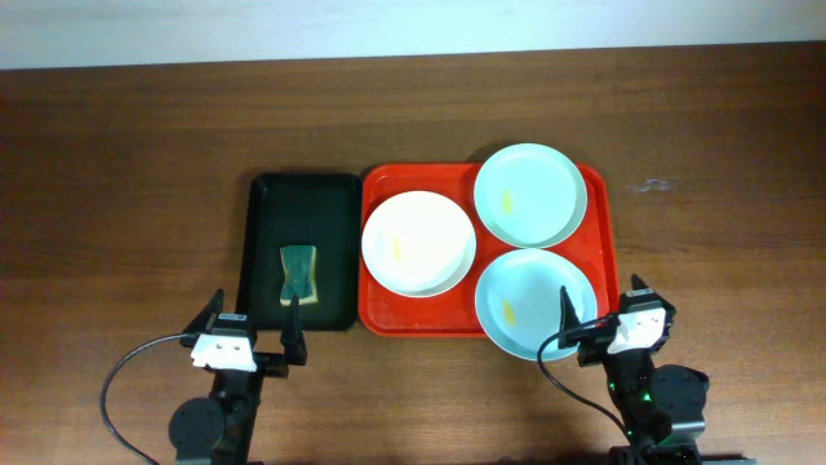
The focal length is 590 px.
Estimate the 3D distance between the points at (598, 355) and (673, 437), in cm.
14.4
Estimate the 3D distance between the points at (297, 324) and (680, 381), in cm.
45.0
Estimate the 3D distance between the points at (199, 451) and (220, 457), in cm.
3.1
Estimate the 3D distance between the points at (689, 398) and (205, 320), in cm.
55.7
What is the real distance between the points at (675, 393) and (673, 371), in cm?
2.4
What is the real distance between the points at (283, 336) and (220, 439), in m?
0.145
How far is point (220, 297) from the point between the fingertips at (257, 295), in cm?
4.9
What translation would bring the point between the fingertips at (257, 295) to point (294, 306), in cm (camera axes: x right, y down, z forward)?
5.2, 1.3, -1.8
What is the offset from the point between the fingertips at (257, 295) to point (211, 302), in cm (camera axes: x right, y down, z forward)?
-5.3, 0.8, -2.0
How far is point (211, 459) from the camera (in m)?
0.578
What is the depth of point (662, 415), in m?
0.611
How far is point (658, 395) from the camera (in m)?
0.607
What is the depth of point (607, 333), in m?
0.716
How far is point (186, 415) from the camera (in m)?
0.597
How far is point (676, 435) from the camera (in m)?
0.605
